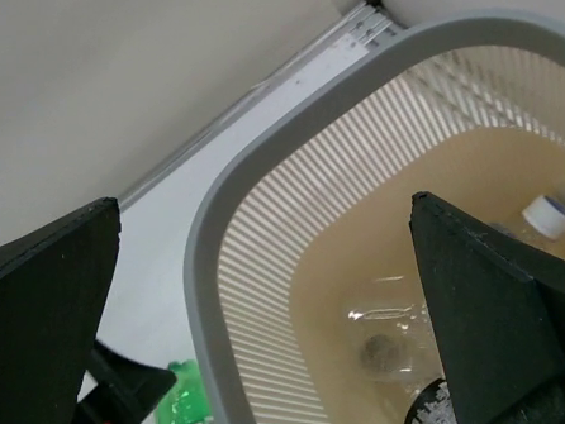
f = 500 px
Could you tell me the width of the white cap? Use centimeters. 2.9 cm
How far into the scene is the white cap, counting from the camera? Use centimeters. 36.9 cm
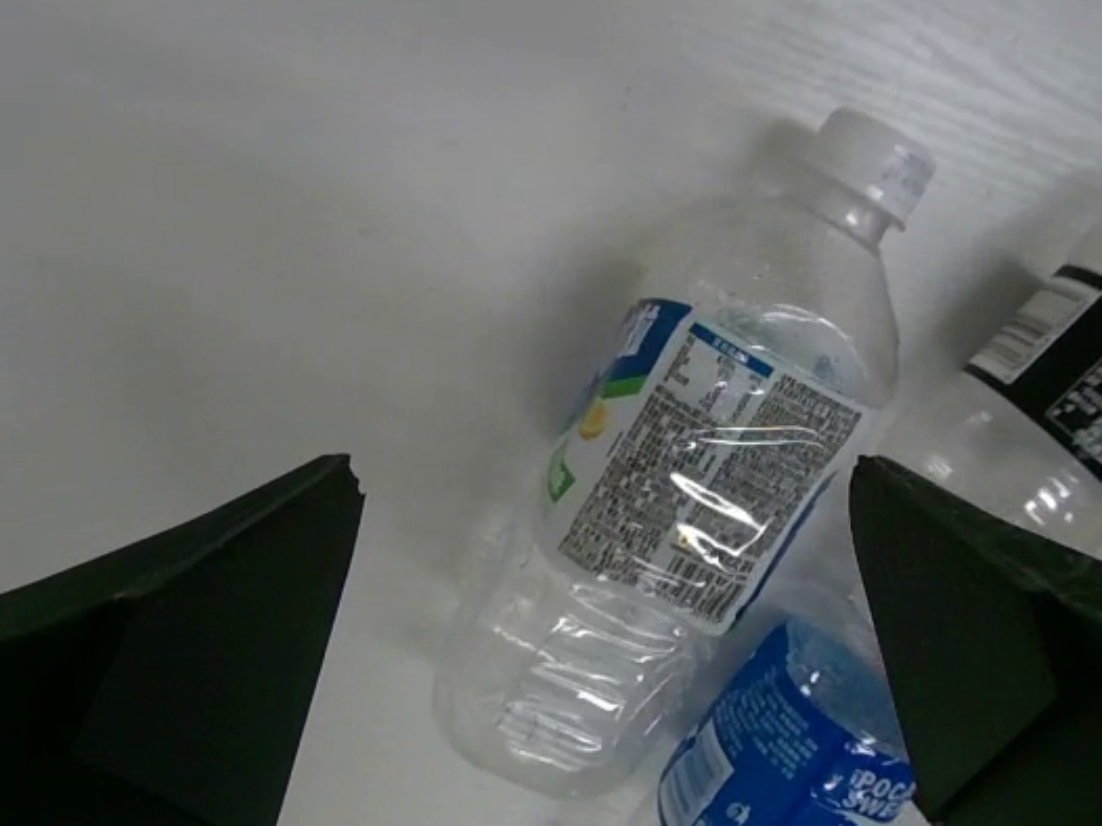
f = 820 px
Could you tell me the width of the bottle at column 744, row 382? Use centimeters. 6.4 cm
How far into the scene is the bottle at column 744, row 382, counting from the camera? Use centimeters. 19.3 cm
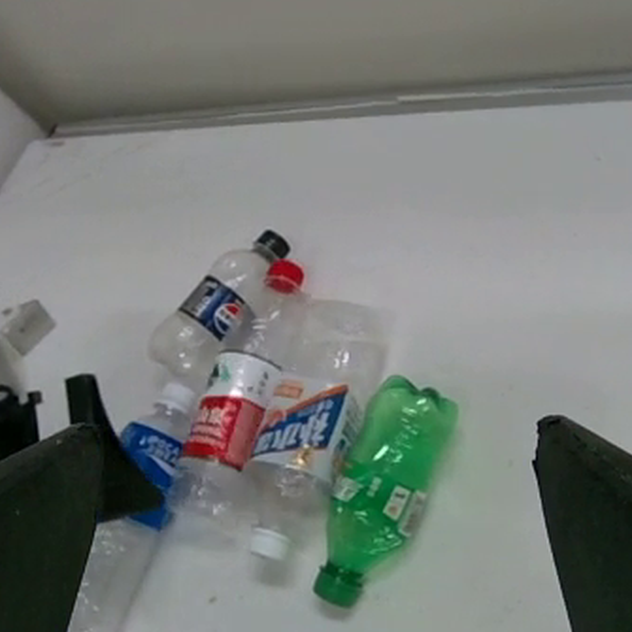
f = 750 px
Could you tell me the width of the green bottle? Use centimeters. 6.1 cm
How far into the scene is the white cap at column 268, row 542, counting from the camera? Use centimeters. 51.0 cm
